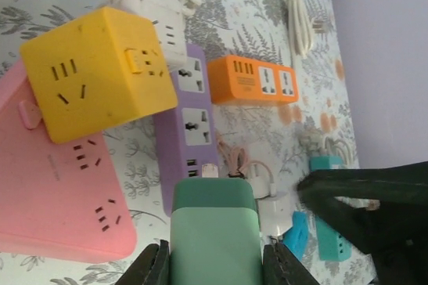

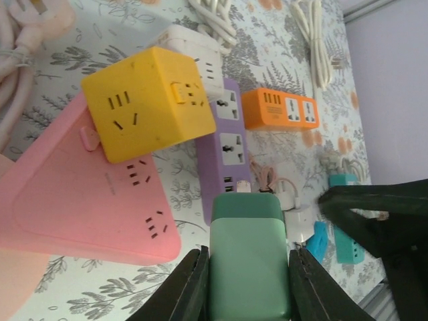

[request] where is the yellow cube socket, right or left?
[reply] left
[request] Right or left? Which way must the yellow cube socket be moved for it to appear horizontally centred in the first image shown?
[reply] right
